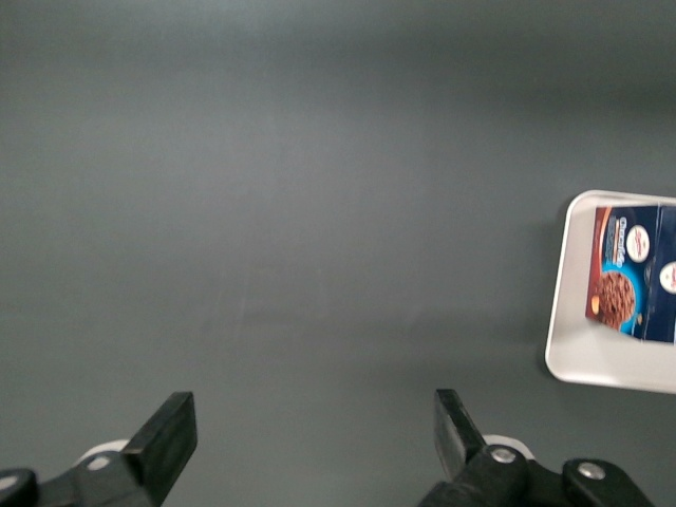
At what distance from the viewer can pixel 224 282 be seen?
54.6cm

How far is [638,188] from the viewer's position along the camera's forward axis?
1.650 feet

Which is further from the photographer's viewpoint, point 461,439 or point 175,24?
point 175,24

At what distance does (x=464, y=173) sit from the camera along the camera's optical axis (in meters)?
0.517

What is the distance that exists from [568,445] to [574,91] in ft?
1.509

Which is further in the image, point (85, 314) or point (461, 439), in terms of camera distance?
point (85, 314)

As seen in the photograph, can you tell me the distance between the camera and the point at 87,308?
21.90 inches

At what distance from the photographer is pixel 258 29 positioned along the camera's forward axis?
1.664 feet

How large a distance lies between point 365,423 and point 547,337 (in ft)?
0.881

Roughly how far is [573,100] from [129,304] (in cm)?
62.9

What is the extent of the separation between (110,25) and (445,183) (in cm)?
46.6

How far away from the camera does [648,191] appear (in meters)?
0.502

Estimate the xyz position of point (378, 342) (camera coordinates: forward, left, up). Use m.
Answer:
(0.549, -0.050, -0.112)

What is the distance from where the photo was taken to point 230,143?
0.524 metres

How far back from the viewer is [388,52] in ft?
1.654

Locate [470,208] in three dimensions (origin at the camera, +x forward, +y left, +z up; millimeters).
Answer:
(521, -165, 64)
